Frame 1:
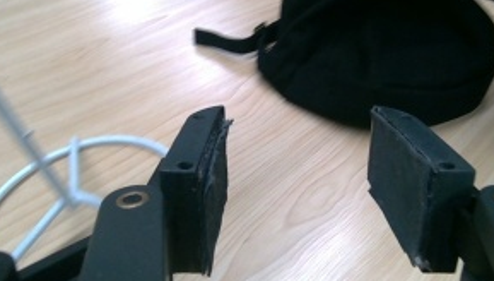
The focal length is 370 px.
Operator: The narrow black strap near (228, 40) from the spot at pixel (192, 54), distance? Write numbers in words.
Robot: Four centimetres
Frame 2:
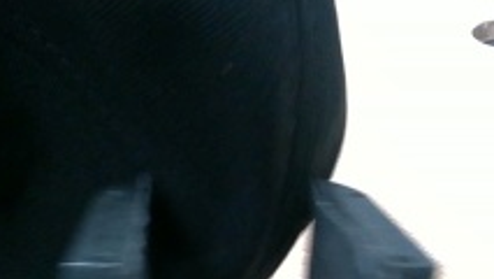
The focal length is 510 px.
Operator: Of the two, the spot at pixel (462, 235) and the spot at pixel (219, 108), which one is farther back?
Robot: The spot at pixel (462, 235)
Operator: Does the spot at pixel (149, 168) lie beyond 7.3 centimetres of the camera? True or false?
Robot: True
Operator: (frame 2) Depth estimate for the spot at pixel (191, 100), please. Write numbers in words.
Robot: Ten centimetres
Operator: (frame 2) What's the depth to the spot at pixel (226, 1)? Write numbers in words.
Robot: Nine centimetres
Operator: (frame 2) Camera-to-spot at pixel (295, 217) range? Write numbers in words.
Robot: Eleven centimetres
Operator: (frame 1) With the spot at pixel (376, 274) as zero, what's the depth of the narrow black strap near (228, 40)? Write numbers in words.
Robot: Fourteen centimetres
